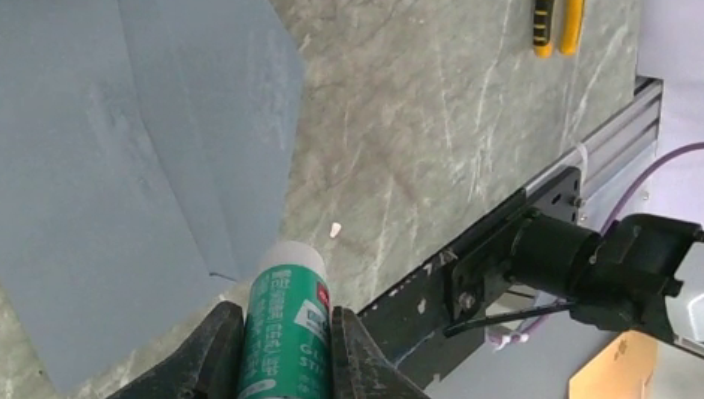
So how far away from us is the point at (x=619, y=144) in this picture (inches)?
It's roughly 27.4 inches from the lens.
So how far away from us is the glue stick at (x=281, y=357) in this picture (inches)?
It's roughly 4.8 inches from the lens.
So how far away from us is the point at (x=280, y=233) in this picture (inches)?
It's roughly 14.8 inches from the lens.
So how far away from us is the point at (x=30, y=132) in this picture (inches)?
It's roughly 10.1 inches from the lens.
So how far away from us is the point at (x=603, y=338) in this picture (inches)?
It's roughly 32.9 inches from the lens.
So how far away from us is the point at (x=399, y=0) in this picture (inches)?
It's roughly 15.7 inches from the lens.
